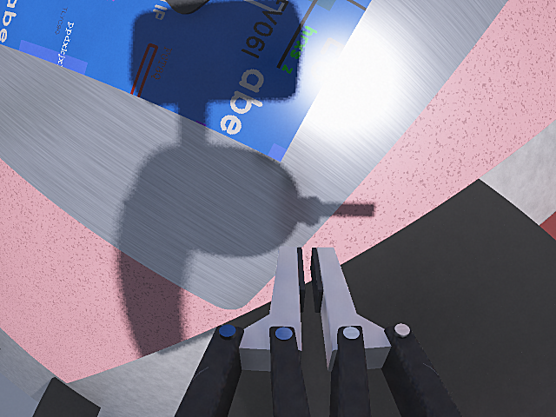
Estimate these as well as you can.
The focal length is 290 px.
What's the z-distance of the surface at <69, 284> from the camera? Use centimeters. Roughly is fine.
19 cm or so.
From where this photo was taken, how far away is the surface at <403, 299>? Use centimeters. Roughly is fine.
It's roughly 46 cm from the lens.
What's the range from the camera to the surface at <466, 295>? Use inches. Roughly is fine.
The camera is 15 in from the surface at <466, 295>.
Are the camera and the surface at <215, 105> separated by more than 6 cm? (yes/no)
yes
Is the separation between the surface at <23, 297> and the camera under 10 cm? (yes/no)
no
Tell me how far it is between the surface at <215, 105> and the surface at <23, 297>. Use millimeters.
Best guess: 294 mm.
